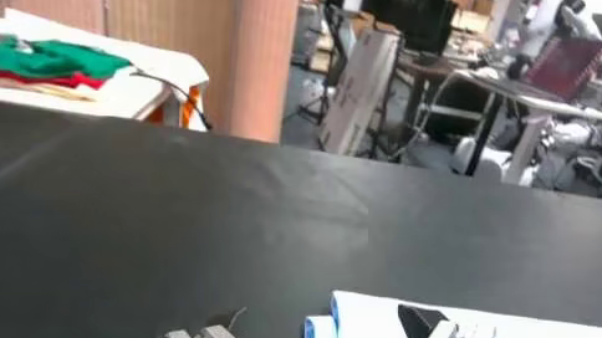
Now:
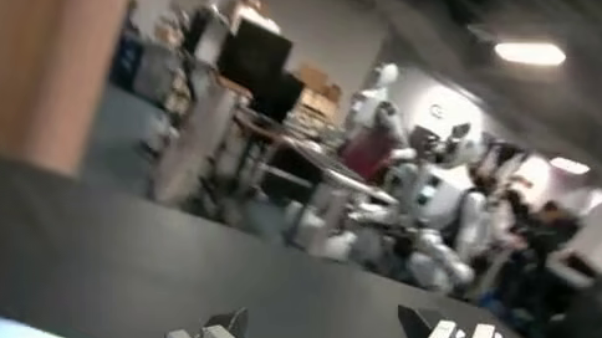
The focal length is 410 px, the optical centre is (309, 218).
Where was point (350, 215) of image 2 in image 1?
[543, 142]
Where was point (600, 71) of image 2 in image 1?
out of view
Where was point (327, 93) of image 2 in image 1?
[475, 7]
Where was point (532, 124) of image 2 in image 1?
out of view
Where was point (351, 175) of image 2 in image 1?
[546, 97]
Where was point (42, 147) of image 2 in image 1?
[244, 130]
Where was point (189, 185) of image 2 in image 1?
[360, 140]
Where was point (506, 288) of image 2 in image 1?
out of view
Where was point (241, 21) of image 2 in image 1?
out of view
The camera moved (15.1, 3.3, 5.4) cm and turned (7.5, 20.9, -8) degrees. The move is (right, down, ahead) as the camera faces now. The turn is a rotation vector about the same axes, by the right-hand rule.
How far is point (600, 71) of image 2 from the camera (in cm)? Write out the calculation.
Match in image 1: out of view, so can't triangulate
Depth ≈ 471.6 cm
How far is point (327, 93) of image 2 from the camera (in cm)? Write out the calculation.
Match in image 1: (475, 7)
Lens distortion: small
Without the rotation = (475, 7) rotated by (-7.5, -20.9, 8) degrees = (334, 97)
Shift in x = 334 - 327 = 7 px, too small to triangulate
Depth ≈ 625.4 cm
